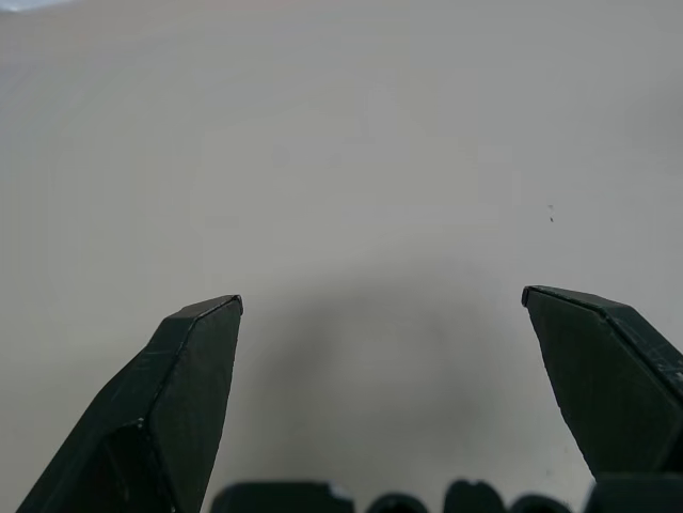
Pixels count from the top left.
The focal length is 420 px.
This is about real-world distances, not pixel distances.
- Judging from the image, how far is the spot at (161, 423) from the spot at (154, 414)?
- About 3 millimetres.
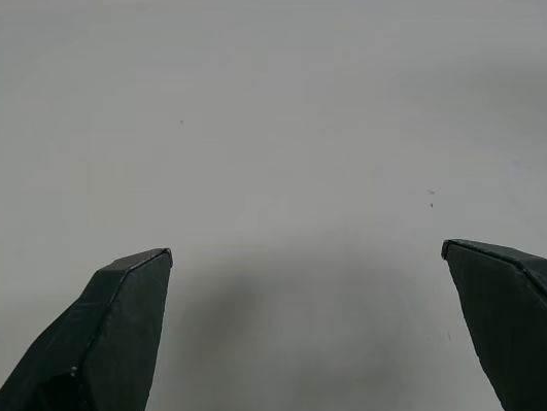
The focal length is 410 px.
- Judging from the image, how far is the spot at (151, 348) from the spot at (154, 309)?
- About 8 millimetres.
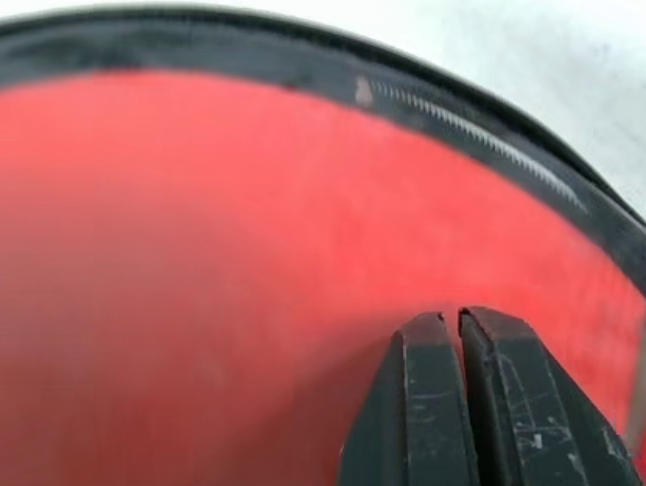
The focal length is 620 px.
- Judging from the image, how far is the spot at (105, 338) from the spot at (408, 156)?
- About 67 millimetres.
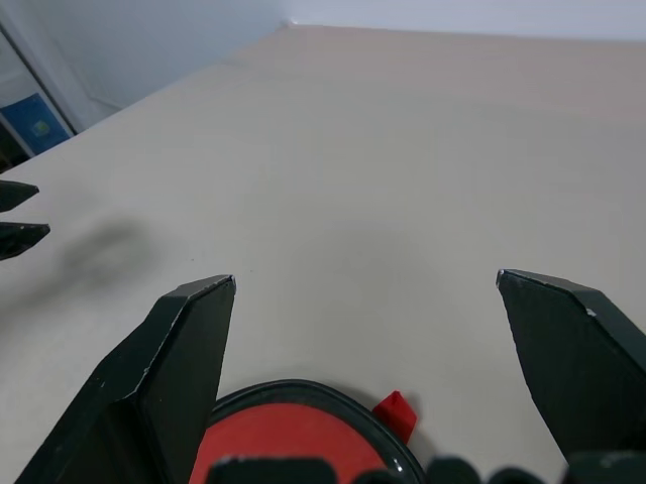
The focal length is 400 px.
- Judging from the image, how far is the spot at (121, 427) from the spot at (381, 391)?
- About 188 millimetres.
